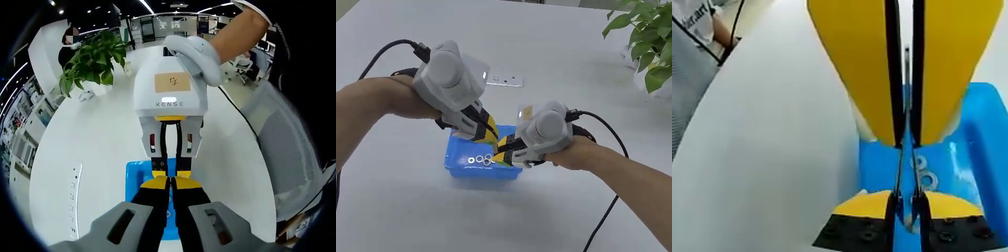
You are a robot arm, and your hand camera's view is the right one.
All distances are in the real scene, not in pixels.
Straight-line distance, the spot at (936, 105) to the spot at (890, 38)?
2.1 cm.
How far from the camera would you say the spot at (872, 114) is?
6.2 cm.
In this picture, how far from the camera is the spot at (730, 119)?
27.3 cm.
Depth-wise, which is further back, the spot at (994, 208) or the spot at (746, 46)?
The spot at (746, 46).
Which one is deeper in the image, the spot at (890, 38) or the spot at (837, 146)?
The spot at (837, 146).
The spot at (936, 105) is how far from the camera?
5.6 cm.
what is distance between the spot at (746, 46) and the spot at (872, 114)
37.9 cm.
